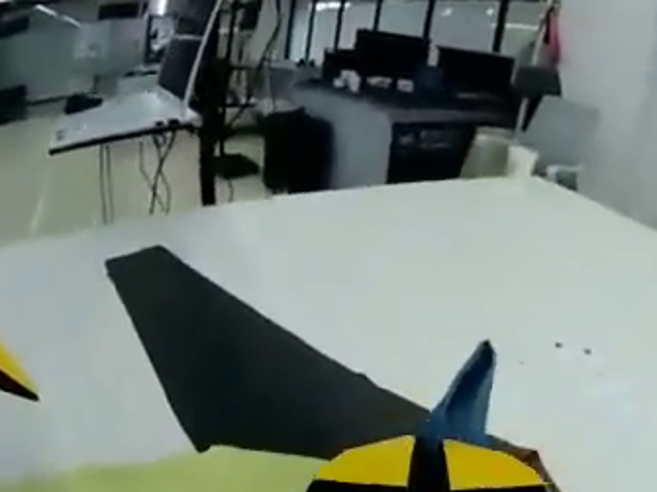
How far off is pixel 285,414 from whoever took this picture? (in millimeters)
I'd estimate 290 mm.
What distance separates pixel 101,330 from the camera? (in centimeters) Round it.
Close to 36 cm.
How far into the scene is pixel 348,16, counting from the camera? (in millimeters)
About 5310 mm from the camera.
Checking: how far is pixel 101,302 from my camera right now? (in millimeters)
Looks like 399 mm.
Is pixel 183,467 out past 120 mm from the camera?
yes
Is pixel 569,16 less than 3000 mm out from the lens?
yes
